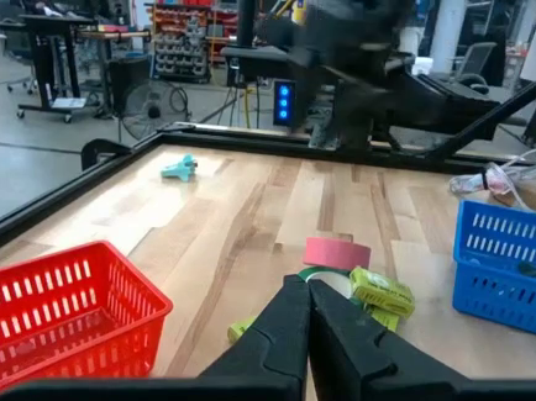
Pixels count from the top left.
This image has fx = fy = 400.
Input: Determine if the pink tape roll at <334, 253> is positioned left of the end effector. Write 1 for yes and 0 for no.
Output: 0
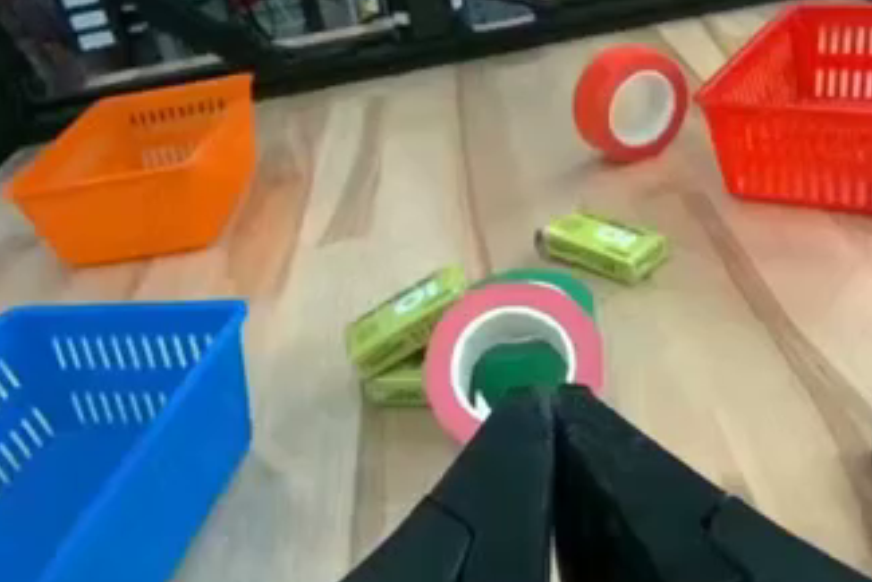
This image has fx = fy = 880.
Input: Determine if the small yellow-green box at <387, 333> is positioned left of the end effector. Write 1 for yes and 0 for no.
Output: 1
